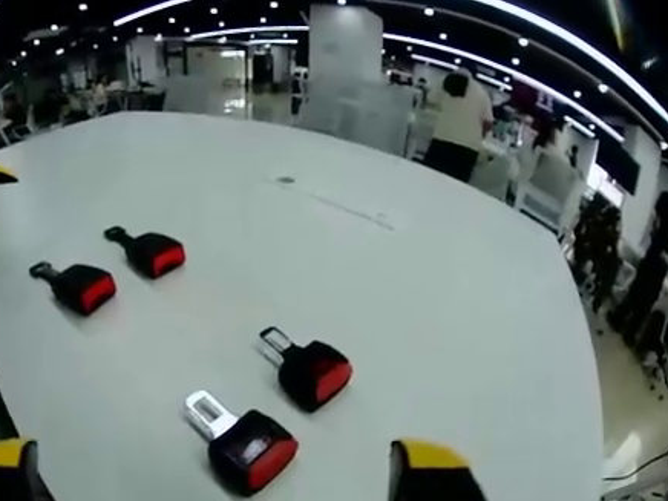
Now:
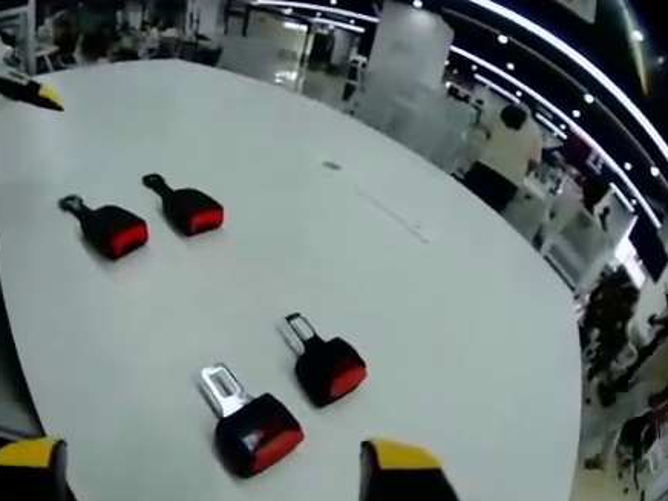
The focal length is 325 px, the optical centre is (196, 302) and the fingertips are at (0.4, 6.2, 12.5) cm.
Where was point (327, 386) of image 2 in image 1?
[313, 391]
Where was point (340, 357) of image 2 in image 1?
[321, 360]
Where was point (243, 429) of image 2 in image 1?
[235, 449]
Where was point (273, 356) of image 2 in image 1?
[254, 372]
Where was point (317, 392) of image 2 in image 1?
[305, 399]
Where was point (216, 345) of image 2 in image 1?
[197, 374]
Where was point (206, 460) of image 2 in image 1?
[202, 484]
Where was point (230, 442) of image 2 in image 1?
[224, 463]
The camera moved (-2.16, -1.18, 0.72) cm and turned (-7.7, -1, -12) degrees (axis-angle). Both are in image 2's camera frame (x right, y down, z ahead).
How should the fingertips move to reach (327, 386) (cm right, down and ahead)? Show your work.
Same point in image 1: (313, 391)
Lens distortion: too large to triangulate
Depth ≈ 22.9 cm
Right of the camera ≈ 10.0 cm
Down from the camera ≈ 6.4 cm
From the fingertips = (right, down, depth) − fingertips = (10.0, 6.4, 22.9) − (0.4, 6.2, 12.5) = (9.6, 0.2, 10.4) cm
If I closed now, would that point be between the fingertips? no
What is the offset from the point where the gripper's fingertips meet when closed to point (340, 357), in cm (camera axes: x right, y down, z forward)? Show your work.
Same point in image 1: (321, 360)
Lens distortion: too large to triangulate
Depth ≈ 23.8 cm
Right of the camera ≈ 11.4 cm
Down from the camera ≈ 4.4 cm
From the fingertips = (right, down, depth) − fingertips = (11.4, 4.4, 23.8) − (0.4, 6.2, 12.5) = (11.0, -1.8, 11.3) cm
If I closed now, would that point be between the fingertips? no
